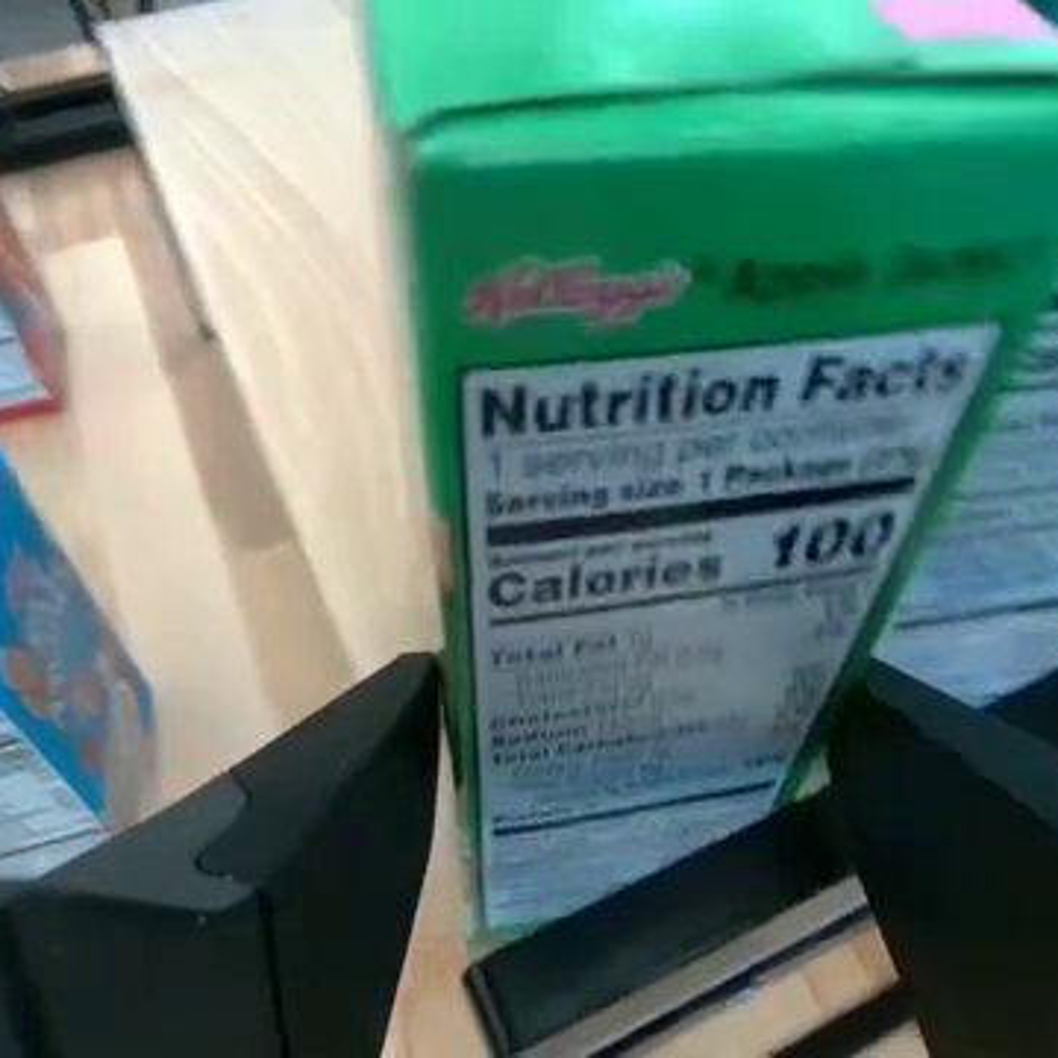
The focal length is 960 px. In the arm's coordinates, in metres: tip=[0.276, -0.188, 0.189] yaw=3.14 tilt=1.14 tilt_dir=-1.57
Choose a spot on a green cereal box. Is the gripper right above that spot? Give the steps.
Green cereal box: pixel (745, 201)
Where the gripper would land: below the image
Offset right in the image ≈ 0.000 m
Offset up in the image ≈ -0.013 m (as if seen from straight overhead; perspective puts the point's pixel above the landing spot)
Image right, in the arm's axes = (cos(yaw), sin(yaw)) = (cos(3.14), sin(3.14)) = (-1.000, 0.002)
Image up, in the arm's axes = (-sin(yaw), cos(yaw)) = (-0.002, -1.000)
Move = offset right * image right + offset up * image up = 0.000 * (-1.000, 0.002) + (-0.013) * (-0.002, -1.000) = (0.000, 0.013) m
Goal = tip + move = (0.276, -0.188) + (0.000, 0.013) = (0.276, -0.175) m
Distance to move = sqrt(0.000^2 + 0.013^2) = 0.013 m
Lined up (within 0.02 m)? 0.013 < 0.02, so yes
